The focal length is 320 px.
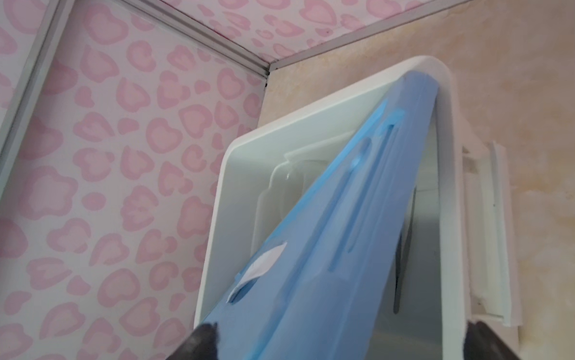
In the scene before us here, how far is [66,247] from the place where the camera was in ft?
2.24

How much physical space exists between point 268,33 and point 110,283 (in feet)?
1.89

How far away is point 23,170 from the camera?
0.64m

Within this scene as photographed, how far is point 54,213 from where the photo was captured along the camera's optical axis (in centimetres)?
66.9

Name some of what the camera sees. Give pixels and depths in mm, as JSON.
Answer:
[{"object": "blue lid", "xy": [331, 266], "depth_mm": 135}, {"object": "white bin", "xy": [447, 216], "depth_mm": 180}]

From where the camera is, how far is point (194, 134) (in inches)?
31.02

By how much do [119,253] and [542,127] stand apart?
756mm

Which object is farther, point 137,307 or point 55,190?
point 137,307

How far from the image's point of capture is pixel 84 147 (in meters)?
0.68

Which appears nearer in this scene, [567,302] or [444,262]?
[444,262]

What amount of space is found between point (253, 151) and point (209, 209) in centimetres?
42.5

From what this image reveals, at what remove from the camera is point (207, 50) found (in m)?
0.79

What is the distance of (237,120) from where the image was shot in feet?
2.76

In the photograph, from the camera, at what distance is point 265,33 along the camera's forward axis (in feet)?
2.30

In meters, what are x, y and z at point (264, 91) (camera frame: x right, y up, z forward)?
(-0.055, 0.220, 0.868)

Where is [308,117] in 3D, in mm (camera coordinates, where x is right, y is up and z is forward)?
(22, 57, 314)

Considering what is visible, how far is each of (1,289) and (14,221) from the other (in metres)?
0.11
